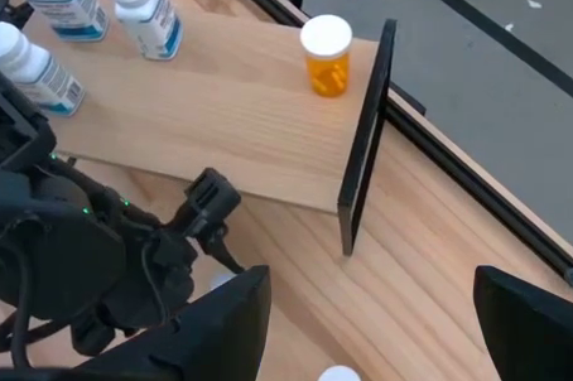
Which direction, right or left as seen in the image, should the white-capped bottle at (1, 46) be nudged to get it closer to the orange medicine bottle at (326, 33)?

right

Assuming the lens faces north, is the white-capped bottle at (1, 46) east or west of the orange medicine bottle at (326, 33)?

west

